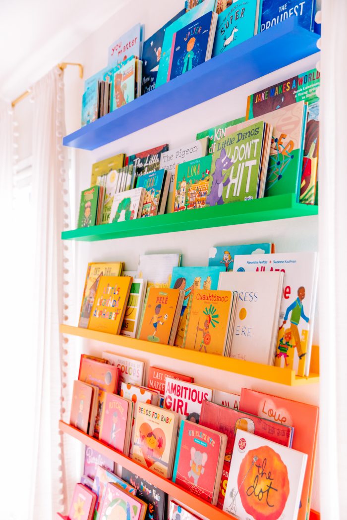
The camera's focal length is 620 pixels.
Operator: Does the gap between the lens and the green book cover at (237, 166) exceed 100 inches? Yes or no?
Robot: no
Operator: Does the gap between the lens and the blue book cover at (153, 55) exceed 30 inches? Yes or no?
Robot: yes
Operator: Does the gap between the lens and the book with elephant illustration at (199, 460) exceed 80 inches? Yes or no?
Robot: no
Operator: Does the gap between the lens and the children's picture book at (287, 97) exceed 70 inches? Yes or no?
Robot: no
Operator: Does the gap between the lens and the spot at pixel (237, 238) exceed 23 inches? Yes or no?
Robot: yes
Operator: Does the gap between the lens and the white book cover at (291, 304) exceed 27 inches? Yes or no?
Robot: yes
